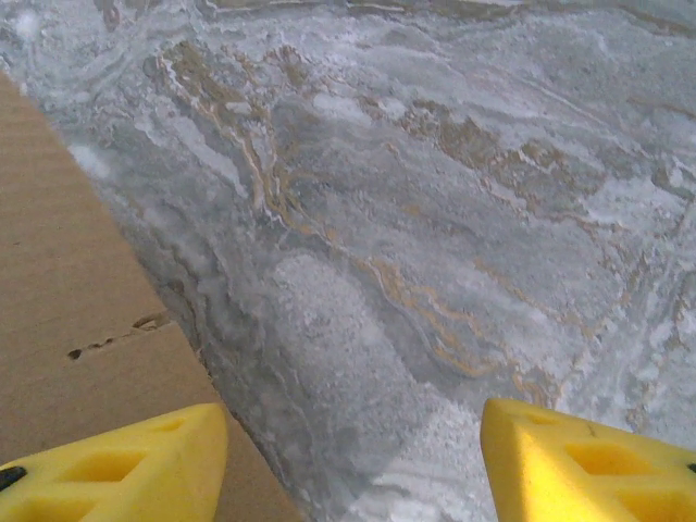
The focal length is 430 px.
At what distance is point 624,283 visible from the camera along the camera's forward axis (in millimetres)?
230

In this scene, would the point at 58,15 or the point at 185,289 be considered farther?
the point at 58,15

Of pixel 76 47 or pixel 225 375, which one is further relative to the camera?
pixel 76 47

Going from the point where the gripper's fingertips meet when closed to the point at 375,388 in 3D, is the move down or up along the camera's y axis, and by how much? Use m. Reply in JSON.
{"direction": "down", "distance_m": 0.032}

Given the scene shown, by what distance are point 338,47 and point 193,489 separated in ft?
0.85

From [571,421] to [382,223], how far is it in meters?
0.17

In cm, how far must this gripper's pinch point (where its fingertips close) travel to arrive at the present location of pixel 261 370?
14.7

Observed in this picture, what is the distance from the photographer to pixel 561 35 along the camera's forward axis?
26.0 centimetres

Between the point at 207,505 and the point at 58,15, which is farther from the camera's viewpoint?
the point at 58,15

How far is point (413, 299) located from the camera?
0.767 ft

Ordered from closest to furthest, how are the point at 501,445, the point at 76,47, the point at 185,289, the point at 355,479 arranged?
the point at 501,445 → the point at 355,479 → the point at 185,289 → the point at 76,47

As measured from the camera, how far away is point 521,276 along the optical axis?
0.23m

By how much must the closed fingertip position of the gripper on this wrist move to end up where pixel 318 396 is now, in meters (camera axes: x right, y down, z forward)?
(-0.018, 0.037, 0.133)

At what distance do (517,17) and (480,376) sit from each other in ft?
0.72

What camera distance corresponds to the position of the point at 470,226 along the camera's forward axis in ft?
0.79

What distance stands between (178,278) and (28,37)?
7.74 inches

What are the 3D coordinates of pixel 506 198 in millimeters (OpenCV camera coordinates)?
(90, -36, 242)

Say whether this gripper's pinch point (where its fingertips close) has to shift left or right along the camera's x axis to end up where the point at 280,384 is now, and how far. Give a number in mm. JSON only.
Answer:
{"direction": "left", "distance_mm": 38}

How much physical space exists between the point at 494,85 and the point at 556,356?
16.2 cm

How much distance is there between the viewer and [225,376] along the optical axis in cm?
23.0

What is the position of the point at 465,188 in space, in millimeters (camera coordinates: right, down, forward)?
(67, -42, 244)

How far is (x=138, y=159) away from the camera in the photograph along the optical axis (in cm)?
25.7

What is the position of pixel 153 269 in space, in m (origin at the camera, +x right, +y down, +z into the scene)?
(-0.113, 0.004, 0.244)

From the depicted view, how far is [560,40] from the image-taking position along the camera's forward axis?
0.26m

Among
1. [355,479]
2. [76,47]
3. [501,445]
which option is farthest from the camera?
[76,47]

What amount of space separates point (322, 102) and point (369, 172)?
0.05 meters

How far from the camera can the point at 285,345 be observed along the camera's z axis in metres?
0.23
